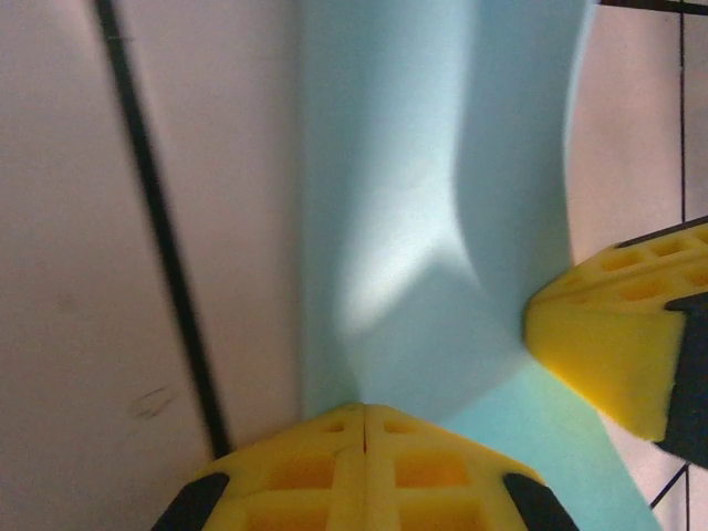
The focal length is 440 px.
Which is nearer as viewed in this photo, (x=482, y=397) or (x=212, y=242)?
(x=212, y=242)

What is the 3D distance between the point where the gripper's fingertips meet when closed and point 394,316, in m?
0.025

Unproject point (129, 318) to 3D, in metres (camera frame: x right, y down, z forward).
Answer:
(-0.035, 0.008, 0.069)

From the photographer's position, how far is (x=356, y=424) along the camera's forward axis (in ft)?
0.265

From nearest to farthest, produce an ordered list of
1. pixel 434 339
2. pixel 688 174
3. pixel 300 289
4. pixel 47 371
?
pixel 47 371 → pixel 300 289 → pixel 434 339 → pixel 688 174

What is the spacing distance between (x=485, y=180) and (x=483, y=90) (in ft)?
0.074

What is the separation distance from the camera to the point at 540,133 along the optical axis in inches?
4.85

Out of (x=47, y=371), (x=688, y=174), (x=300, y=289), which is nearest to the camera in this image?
(x=47, y=371)

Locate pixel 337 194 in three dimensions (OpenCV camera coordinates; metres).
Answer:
(-0.003, -0.015, 0.088)

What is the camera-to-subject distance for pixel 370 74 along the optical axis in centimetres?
9.0

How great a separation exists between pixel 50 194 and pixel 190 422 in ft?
0.140

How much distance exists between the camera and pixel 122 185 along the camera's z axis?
6.7cm

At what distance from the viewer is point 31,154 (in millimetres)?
60

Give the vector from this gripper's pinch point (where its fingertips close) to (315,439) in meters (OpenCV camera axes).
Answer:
(-0.008, -0.005, -0.019)

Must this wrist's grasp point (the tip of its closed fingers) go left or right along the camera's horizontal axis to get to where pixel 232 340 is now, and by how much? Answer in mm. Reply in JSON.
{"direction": "left", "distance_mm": 23}

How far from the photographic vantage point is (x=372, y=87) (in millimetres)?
91

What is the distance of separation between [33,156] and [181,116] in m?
0.022

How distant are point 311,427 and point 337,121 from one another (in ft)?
0.193

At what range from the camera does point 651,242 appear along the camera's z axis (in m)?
0.125

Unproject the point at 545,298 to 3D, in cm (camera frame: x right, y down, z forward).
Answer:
(5.4, 0.8, 12.1)

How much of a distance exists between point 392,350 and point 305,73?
6.1 cm

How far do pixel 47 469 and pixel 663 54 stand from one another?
21.6 centimetres

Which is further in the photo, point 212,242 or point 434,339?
point 434,339

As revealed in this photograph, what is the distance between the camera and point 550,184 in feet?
0.420

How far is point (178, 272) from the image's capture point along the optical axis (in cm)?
7.3

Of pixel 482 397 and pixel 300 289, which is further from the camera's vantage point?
pixel 482 397

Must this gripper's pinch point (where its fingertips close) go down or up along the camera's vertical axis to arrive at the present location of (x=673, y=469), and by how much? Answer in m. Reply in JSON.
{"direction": "down", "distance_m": 0.058}
